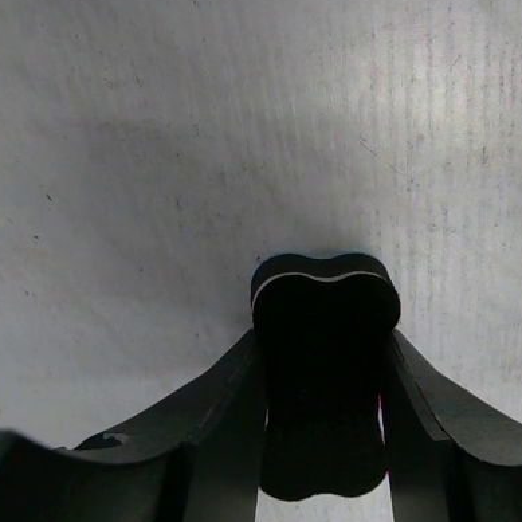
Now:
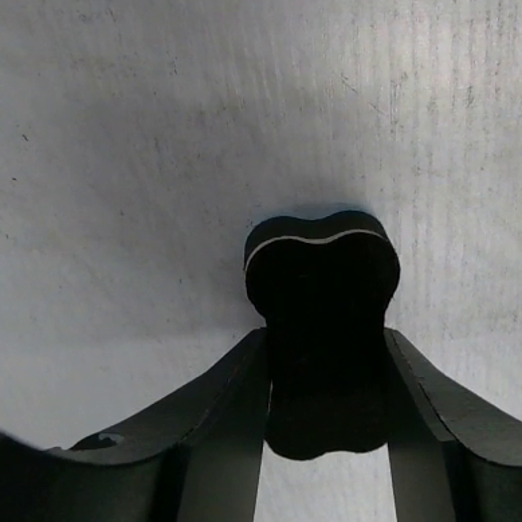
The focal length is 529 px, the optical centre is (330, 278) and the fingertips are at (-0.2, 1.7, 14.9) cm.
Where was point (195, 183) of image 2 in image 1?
[214, 240]
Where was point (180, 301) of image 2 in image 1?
[196, 355]
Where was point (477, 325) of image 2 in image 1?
[490, 376]
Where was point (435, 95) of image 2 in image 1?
[450, 156]
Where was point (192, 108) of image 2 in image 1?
[213, 169]
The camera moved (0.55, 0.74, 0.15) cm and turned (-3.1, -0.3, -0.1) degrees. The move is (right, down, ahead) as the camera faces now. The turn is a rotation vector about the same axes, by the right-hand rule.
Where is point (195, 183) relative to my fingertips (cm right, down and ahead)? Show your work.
In image 1: (214, 240)
Lens distortion: small
Without the rotation = (214, 240) rotated by (3.1, 0.3, 0.1) degrees = (216, 211)
Parallax in y = 211 - 183 = 28 px
Pixels from centre = 211 - 278 = -67 px
Depth = (focal length * move down - pixels from centre * move ahead) / parallax = (529 * 0.74 - (-67) * 0.15) / 28 = (391.46 - (-10.05)) / 28 = 401.51 / 28 = 14.3 cm
Right of the camera = (x - centre x) * depth / focal length = (195 - 330) * 14.3 / 529 = -3.6 cm
Down from the camera = (y - centre y) * depth / focal length = (183 - 278) * 14.3 / 529 = -2.6 cm
From the fingertips = (right, down, depth) - fingertips = (-3.6, -2.6, 14.3) - (-0.2, 1.7, 14.9) = (-3.4, -4.3, -0.6) cm
Would the fingertips close on that exact spot? no
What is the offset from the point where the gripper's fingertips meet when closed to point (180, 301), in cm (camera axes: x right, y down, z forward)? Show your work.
In image 1: (196, 355)
Lens distortion: small
Without the rotation = (196, 355) rotated by (3.1, 0.3, 0.1) degrees = (200, 326)
Parallax in y = 326 - 301 = 25 px
Pixels from centre = 326 - 278 = 48 px
Depth = (focal length * move down - pixels from centre * move ahead) / parallax = (529 * 0.74 - 48 * 0.15) / 25 = (391.46 - 7.2) / 25 = 384.26 / 25 = 15.4 cm
Right of the camera = (x - centre x) * depth / focal length = (180 - 330) * 15.4 / 529 = -4.4 cm
Down from the camera = (y - centre y) * depth / focal length = (301 - 278) * 15.4 / 529 = 0.7 cm
From the fingertips = (right, down, depth) - fingertips = (-4.4, 0.7, 15.4) - (-0.2, 1.7, 14.9) = (-4.2, -1.0, 0.5) cm
Would the fingertips close on that exact spot? maybe
